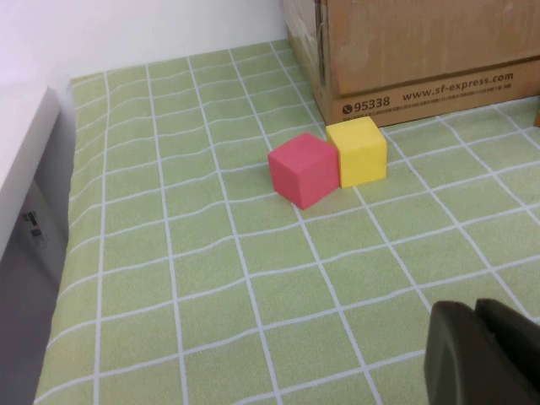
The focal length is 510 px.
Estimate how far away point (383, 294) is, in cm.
32.4
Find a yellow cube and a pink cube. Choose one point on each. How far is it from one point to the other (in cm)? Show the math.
Yellow cube: at (359, 141), depth ~ 39.0 cm
Pink cube: at (305, 166), depth ~ 37.6 cm
Difference across the image ~ 4.7 cm
Depth difference = 39.0 - 37.6 = 1.4 cm
Straight-line distance = sqrt(difference across the image**2 + depth difference**2) = sqrt(4.7**2 + 1.4**2) = 4.9 cm
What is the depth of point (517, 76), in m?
0.452
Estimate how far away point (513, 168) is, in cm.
40.2
